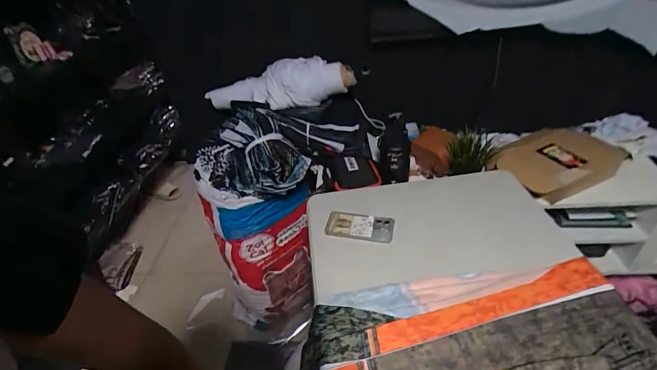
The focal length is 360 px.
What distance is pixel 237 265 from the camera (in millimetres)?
1297

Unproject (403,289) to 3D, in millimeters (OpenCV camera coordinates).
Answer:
(161, 223, 767)

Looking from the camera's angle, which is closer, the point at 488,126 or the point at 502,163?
the point at 502,163

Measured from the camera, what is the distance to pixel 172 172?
2410 millimetres

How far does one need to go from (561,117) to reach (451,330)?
3.331 ft

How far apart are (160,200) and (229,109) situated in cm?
135.2

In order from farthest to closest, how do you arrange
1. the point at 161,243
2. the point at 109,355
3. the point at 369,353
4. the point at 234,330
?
the point at 161,243 → the point at 234,330 → the point at 369,353 → the point at 109,355

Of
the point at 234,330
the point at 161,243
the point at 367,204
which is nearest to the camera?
the point at 367,204

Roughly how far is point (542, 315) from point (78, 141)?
1.86 m

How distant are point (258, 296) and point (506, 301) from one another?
3.104 ft

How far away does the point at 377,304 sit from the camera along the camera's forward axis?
2.429ft

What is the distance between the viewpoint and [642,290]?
1.33 m

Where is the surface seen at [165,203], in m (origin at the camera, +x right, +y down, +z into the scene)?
(-1.032, 0.119, 2.262)

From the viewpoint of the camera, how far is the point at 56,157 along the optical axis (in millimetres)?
1576

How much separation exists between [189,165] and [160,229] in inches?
20.06

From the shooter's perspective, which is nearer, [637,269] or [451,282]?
[451,282]

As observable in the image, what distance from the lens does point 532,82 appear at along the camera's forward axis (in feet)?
3.95

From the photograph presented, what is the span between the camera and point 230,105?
118.5 centimetres

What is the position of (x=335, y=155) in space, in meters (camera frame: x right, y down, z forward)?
(0.023, -0.097, 1.199)

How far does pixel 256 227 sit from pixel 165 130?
1405 mm

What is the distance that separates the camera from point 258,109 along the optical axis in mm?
1169

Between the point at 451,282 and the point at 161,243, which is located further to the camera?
the point at 161,243

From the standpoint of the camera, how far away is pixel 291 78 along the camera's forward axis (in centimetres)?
112.3
